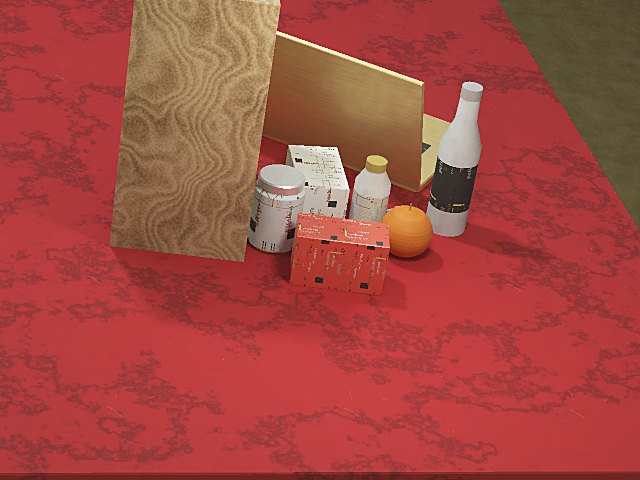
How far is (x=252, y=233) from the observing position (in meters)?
2.74

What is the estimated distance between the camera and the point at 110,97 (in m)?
3.09

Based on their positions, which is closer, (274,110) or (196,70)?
(196,70)

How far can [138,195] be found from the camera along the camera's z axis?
8.740 ft

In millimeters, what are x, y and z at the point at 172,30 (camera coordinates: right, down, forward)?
(-192, -272, 2539)

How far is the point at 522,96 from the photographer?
3.31 m

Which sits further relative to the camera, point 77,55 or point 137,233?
point 77,55

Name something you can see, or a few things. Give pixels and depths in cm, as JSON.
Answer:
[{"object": "bottle", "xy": [371, 191], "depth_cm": 278.0}, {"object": "box", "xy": [339, 254], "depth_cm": 265.9}]

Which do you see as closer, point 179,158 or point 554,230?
point 179,158

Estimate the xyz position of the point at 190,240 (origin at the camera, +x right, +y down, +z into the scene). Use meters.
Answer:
(-0.179, 0.001, 2.701)

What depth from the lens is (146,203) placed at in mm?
2670

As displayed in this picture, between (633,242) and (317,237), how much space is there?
0.55 metres

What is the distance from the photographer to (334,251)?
2.66 metres

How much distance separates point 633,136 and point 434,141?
2.00 m

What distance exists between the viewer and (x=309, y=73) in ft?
9.51

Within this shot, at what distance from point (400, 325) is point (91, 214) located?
478 millimetres

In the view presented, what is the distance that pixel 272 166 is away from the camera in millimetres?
2736

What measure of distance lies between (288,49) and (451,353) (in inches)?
22.27
